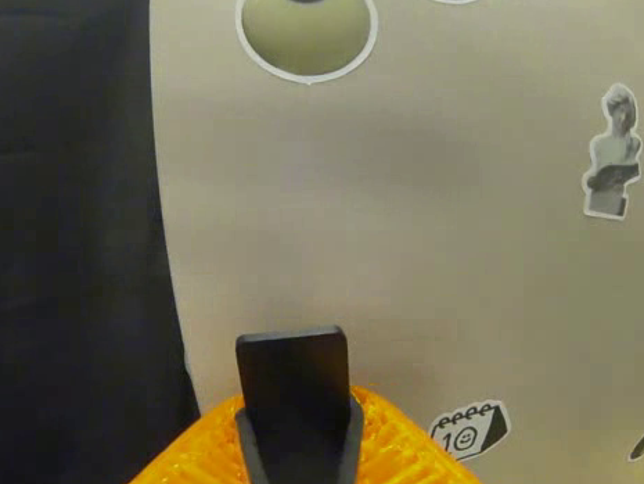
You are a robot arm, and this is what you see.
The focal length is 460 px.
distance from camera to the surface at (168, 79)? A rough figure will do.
Approx. 12cm

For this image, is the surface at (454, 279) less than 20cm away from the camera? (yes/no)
Yes

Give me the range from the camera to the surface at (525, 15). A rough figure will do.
Approx. 14cm

